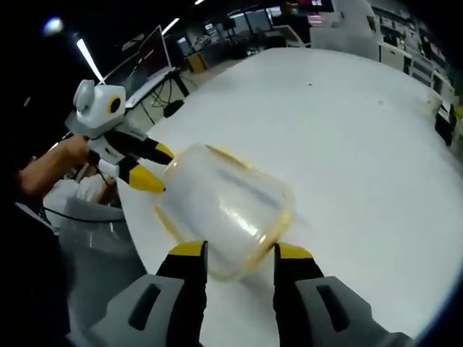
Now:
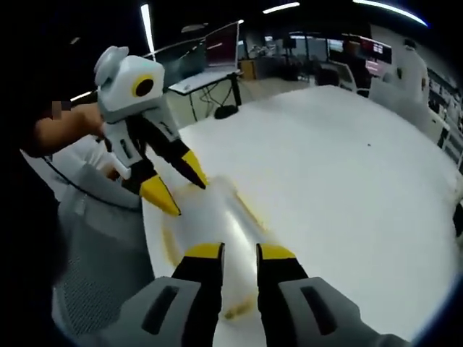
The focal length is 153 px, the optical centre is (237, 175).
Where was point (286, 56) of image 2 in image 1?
[230, 36]
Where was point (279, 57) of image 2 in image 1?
[223, 40]
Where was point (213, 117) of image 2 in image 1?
[163, 117]
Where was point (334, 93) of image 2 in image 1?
[276, 53]
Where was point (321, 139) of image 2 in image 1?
[260, 96]
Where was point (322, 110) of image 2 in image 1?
[261, 72]
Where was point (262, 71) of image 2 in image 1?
[211, 60]
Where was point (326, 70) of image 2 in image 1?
[272, 37]
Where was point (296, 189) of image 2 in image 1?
[239, 147]
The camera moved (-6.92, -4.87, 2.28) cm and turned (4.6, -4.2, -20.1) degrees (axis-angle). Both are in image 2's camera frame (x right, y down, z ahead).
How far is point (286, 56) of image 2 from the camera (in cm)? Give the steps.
Same point in image 1: (230, 36)
Lens distortion: too large to triangulate
Depth by eye ≈ 334.7 cm
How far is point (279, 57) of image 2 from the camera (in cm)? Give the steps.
Same point in image 1: (223, 40)
Lens distortion: too large to triangulate
Depth by eye ≈ 350.8 cm
